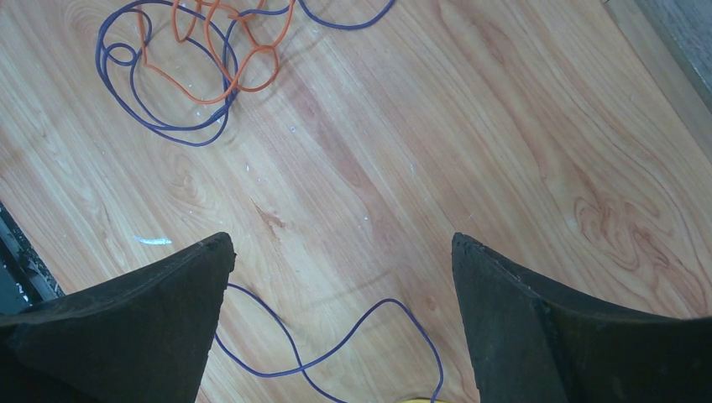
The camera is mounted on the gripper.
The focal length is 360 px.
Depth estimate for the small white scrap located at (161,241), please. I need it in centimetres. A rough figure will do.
26

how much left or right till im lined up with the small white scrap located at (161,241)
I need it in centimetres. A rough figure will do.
left: 13

